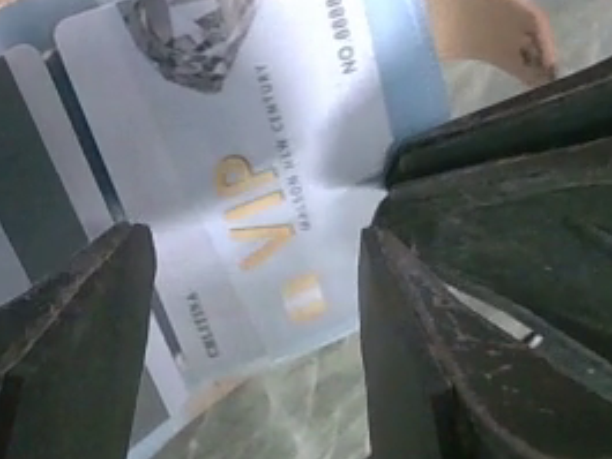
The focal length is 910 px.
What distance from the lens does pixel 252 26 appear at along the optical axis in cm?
15.7

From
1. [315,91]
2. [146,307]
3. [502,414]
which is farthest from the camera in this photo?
[315,91]

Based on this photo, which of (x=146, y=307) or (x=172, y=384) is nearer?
(x=146, y=307)

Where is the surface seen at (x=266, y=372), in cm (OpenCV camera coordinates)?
(-1.0, 3.4, 22.2)

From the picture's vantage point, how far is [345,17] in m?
0.162

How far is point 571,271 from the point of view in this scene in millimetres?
157

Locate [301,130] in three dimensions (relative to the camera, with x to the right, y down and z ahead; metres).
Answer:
(-0.001, -0.019, 0.171)

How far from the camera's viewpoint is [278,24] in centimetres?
15.9

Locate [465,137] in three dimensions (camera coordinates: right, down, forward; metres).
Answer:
(0.030, -0.018, 0.170)

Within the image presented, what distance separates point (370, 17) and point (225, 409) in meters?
0.102

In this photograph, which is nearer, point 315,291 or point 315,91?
point 315,91

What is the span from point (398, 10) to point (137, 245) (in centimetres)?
6.5

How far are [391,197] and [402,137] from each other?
0.068 ft

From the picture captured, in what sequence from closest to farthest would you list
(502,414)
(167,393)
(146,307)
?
(502,414), (146,307), (167,393)

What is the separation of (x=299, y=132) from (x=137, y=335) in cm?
5.3

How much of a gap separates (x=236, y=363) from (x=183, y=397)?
1.3 cm

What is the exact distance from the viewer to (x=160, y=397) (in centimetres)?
19.0

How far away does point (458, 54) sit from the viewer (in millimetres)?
221

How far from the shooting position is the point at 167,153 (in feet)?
0.543

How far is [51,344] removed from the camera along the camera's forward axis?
3.80 inches

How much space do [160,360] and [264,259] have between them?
29 mm

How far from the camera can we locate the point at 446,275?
0.165 metres

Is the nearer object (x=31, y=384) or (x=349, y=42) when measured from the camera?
(x=31, y=384)
